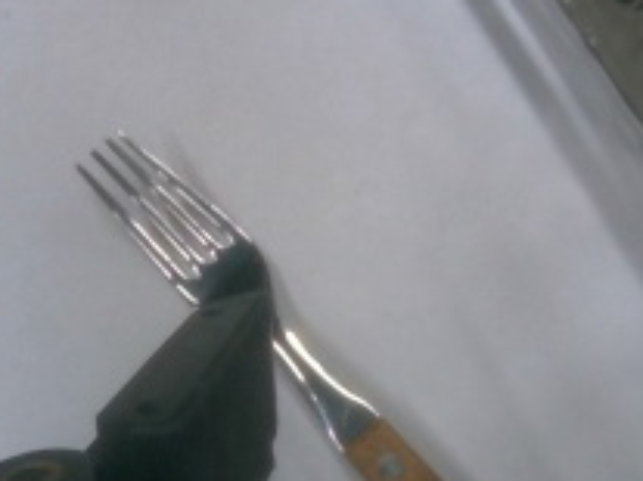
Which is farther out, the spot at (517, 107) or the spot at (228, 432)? the spot at (517, 107)
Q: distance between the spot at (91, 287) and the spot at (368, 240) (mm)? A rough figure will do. 79 mm
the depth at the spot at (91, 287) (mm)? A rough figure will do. 201 mm
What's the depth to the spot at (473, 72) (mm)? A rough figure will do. 198 mm
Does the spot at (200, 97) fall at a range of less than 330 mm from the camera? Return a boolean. true
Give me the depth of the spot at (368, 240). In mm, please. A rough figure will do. 189 mm
